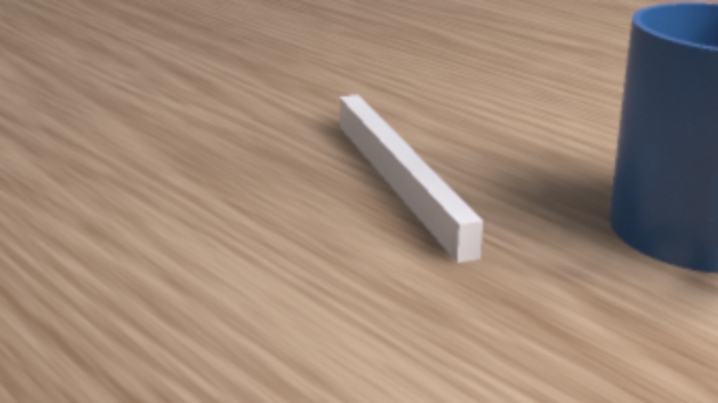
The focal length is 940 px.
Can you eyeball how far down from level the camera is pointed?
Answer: 26°
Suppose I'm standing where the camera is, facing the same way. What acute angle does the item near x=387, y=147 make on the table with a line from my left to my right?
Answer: 71°
